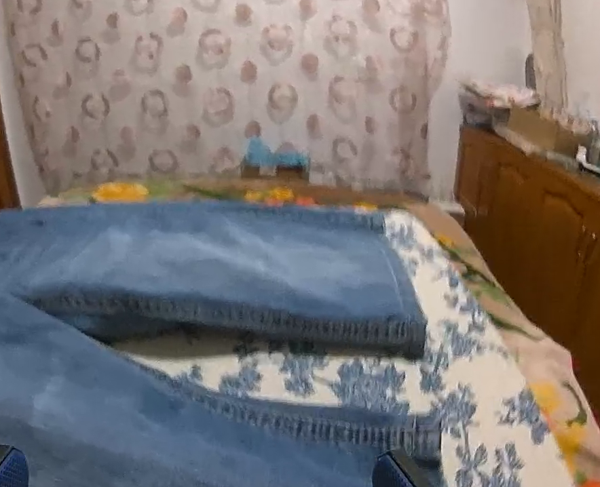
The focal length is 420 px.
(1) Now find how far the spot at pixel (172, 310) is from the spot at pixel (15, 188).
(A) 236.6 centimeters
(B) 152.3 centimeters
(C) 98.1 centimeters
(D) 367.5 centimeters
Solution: A
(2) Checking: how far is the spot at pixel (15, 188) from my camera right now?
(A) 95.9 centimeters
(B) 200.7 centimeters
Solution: B
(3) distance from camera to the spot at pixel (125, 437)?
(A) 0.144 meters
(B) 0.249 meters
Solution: A
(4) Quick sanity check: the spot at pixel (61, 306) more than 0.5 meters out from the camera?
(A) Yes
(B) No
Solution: B
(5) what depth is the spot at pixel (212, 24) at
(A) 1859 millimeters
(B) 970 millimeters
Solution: A
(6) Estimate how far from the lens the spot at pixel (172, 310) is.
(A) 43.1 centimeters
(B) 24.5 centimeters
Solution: B
